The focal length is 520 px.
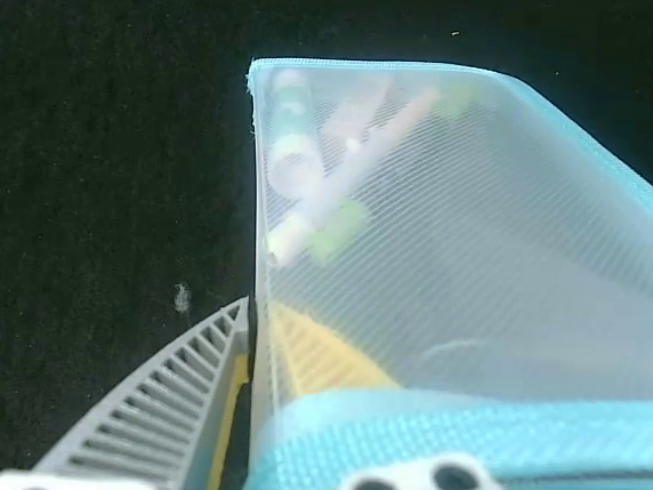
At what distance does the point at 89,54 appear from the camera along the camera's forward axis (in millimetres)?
246

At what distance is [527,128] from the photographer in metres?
0.244

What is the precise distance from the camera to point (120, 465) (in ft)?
0.263

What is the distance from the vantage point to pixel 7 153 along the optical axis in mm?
238

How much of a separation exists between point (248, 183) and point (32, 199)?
0.099 metres

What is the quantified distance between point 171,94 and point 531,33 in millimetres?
181

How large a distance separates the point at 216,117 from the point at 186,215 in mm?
49

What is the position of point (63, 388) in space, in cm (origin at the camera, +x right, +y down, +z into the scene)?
(-11.5, 6.3, 22.5)

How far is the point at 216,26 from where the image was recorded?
252 millimetres

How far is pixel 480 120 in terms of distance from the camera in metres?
0.244

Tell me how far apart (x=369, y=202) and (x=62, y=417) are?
6.38 inches

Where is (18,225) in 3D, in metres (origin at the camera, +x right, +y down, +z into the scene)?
(-0.141, -0.009, 0.234)

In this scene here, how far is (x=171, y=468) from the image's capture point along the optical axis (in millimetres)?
83

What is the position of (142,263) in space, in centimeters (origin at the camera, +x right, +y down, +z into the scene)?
(-8.4, 0.8, 23.5)

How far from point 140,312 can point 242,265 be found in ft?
0.163

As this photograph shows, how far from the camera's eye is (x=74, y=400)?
0.224m

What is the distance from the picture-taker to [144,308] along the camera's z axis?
23.2 centimetres

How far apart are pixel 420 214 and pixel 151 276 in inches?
4.84
